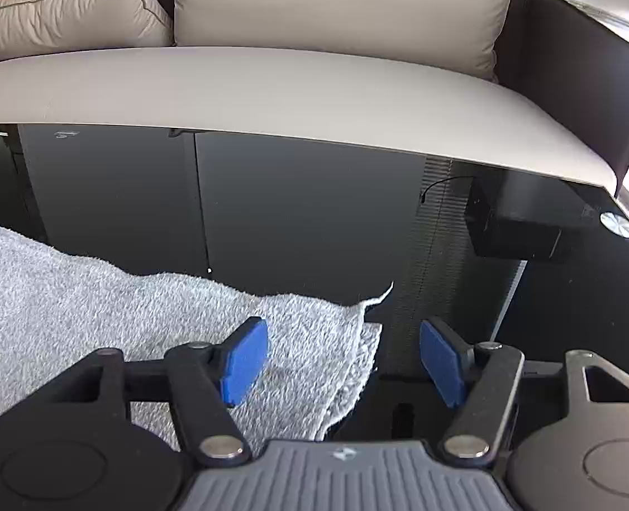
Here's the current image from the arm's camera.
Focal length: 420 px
> the depth at the spot at x=399, y=156? Give it in cm.
roughly 36.2 cm
> the depth at the spot at x=323, y=373? Give it in cm.
roughly 16.9 cm
> the depth at the spot at x=582, y=239? Give it in cm.
roughly 27.2 cm
> the depth at the spot at x=596, y=159? Give it in cm.
roughly 55.0 cm
> the depth at the spot at x=426, y=195? Give it in cm.
roughly 30.8 cm
> the depth at the spot at x=626, y=54? Give it in cm.
roughly 48.2 cm
> What distance separates the spot at x=375, y=242 from the camera? Give it in cm.
roughly 25.6 cm
